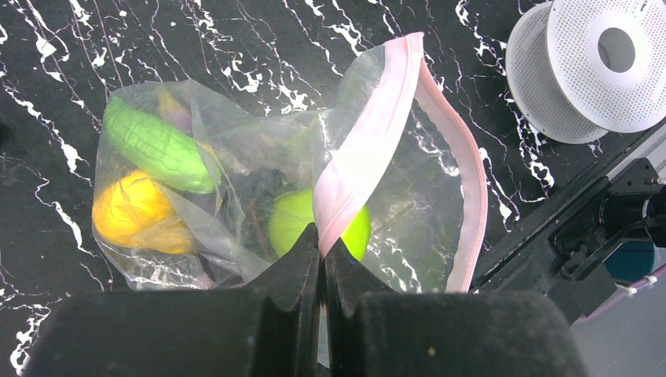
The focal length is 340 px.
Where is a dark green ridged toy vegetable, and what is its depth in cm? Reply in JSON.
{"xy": [160, 149], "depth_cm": 27.2}
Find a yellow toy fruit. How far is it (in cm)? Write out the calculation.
Location: (137, 223)
Opposite edges: (112, 243), (171, 204)
Span in the image = sqrt((171 - 112)^2 + (243 - 204)^2) = 71 px
Actual span: about 5.9 cm
Distance = focal length * actual span / span in the image = 340 * 5.9 / 71 = 28.3 cm
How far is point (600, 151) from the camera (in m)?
0.465
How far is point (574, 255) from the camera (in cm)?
43.4
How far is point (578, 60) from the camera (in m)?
0.383
